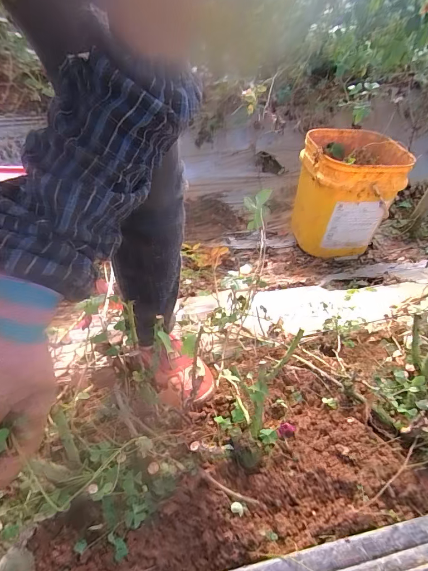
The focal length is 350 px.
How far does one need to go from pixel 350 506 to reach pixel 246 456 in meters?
0.126

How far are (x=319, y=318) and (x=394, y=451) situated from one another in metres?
0.328

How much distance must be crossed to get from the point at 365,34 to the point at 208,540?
1.403 metres

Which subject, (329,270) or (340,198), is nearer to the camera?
(340,198)

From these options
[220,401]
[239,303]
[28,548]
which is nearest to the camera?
[28,548]

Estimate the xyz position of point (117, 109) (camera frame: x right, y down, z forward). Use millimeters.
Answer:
(-66, -120, 237)

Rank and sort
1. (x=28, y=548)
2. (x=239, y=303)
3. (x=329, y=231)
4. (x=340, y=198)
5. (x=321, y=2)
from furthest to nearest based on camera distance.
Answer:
1. (x=321, y=2)
2. (x=329, y=231)
3. (x=340, y=198)
4. (x=239, y=303)
5. (x=28, y=548)

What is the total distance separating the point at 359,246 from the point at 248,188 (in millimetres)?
491

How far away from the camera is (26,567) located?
36.2 centimetres

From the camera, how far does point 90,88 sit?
24.9 centimetres

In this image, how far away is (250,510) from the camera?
0.400 m

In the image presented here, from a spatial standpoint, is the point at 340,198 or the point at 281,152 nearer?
the point at 340,198

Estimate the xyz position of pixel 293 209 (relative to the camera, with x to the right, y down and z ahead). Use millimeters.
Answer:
(296, -281, 1287)

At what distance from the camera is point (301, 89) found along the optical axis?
133.1 centimetres

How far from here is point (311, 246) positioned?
116.7 cm

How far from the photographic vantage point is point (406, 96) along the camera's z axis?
4.227 feet

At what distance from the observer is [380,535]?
14.35 inches

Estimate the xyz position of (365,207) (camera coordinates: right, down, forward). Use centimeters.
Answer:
(44.3, -22.9, 101.2)

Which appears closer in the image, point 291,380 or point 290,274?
point 291,380

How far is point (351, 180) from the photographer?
3.117 ft

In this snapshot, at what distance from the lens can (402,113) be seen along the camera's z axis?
4.345 feet

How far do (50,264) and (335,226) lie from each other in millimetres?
1004

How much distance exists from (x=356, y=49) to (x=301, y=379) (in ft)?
3.807
